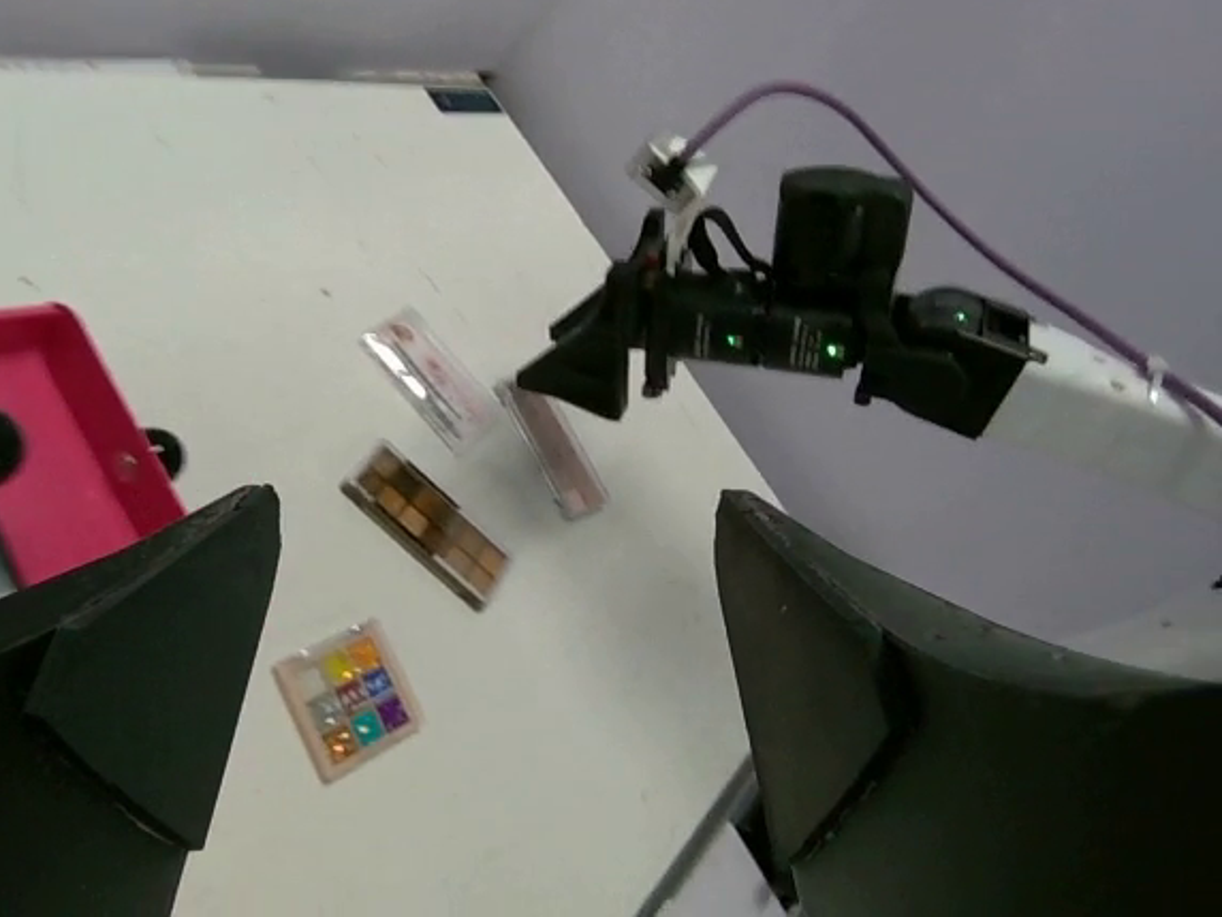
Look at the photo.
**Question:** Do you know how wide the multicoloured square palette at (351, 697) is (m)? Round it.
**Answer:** 0.07 m

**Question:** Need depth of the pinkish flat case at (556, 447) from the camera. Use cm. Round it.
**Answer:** 71 cm

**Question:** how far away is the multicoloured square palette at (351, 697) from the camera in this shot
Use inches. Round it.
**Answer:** 19 in

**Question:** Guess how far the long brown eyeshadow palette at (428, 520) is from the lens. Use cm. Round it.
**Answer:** 59 cm

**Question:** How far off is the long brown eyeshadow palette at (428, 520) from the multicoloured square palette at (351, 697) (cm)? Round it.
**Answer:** 14 cm

